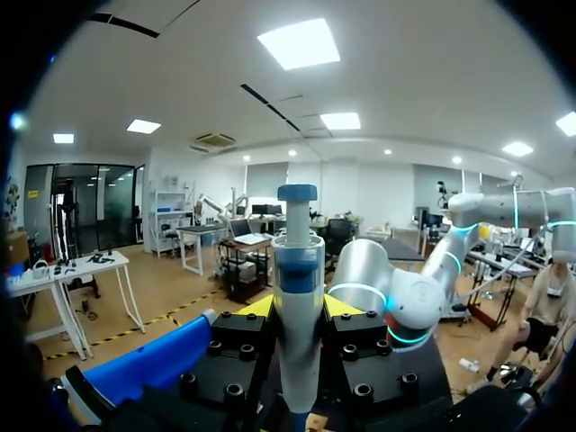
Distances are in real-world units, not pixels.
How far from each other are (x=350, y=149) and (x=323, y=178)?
55.34 inches

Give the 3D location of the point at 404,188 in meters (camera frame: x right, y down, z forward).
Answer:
(2.946, -0.991, 4.573)

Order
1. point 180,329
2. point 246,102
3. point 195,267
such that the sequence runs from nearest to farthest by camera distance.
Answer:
1. point 180,329
2. point 246,102
3. point 195,267

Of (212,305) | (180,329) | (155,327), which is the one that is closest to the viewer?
(180,329)

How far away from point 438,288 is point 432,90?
7.897 ft

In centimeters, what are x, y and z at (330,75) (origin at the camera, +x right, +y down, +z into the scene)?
(37.0, -162.8, 158.5)

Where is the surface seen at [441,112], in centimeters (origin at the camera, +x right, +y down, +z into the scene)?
(201.6, -157.2, 172.9)

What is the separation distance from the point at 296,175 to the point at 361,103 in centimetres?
360.1

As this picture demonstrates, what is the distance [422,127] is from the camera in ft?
7.825

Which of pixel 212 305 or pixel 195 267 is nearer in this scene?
pixel 212 305

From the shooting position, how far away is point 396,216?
4.714 m

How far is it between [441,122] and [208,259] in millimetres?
4992

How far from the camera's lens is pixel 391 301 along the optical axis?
25.7cm

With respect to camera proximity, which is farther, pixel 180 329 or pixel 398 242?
pixel 398 242

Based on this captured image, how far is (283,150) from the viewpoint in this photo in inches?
175.95

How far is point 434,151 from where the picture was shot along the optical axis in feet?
10.149

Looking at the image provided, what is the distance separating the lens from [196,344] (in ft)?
0.711

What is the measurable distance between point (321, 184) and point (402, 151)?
247.2 centimetres

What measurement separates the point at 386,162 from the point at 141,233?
746.9 centimetres

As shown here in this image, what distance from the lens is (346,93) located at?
1.931 m

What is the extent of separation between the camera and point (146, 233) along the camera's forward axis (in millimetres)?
3654

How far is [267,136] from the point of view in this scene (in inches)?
146.80
